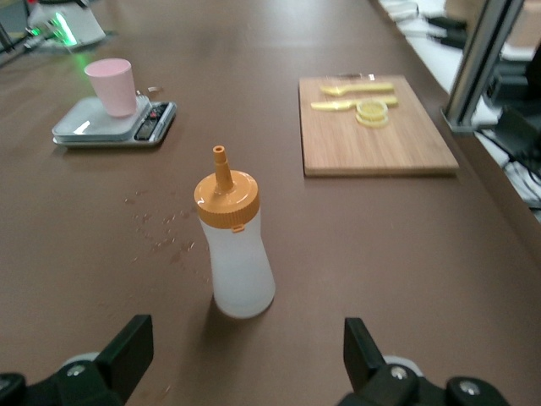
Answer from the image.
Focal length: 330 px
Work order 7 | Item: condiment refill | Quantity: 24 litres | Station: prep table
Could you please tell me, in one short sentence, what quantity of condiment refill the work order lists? The work order lists 24 litres of condiment refill.
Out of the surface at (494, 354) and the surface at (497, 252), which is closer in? The nearer to the camera, of the surface at (494, 354) and the surface at (497, 252), is the surface at (494, 354).
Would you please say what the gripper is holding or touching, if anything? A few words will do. Nothing; the gripper is empty
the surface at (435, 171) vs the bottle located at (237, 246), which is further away Checking the surface at (435, 171) against the bottle located at (237, 246), the farther from the camera turns out to be the surface at (435, 171).
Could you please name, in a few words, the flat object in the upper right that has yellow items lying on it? A wooden cutting board
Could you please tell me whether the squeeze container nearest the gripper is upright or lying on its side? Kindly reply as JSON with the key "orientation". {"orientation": "upright"}
